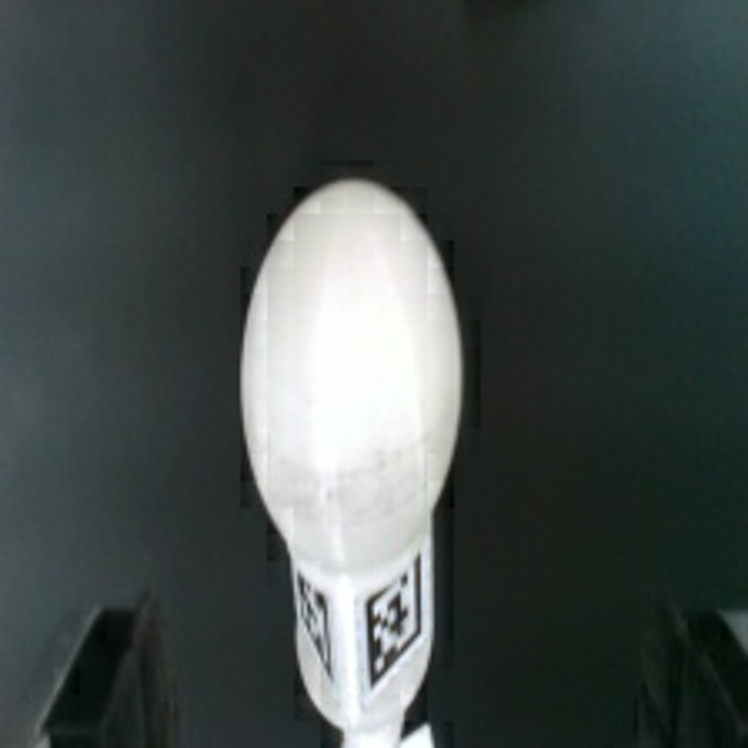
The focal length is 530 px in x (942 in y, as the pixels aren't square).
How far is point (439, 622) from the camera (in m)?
0.216
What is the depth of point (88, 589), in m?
0.173
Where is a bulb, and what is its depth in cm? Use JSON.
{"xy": [352, 335], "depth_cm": 12.4}
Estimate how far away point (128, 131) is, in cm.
14.8
